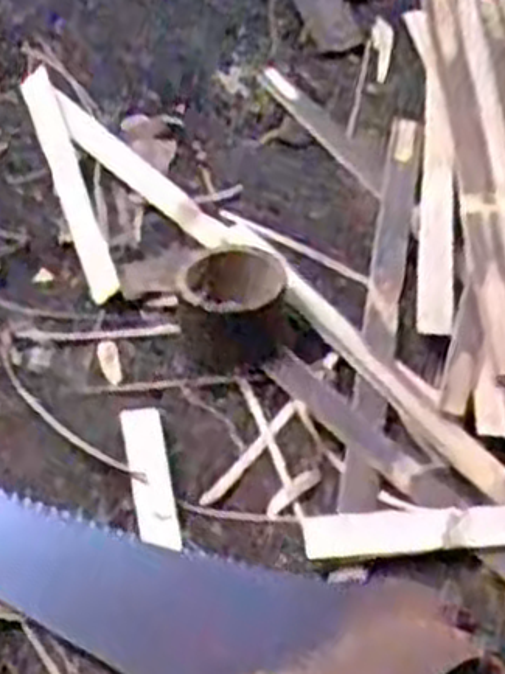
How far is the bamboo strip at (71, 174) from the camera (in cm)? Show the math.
Endpoints: (31, 72), (108, 299)
Physical size ~ 17.1 cm
Apparent size = sqrt((108 - 31)**2 + (299 - 72)**2) = 240 px
Focal length ~ 1180 px
Depth = focal length * physical size / apparent size = 1180 * 17.1 / 240 = 84.1 cm
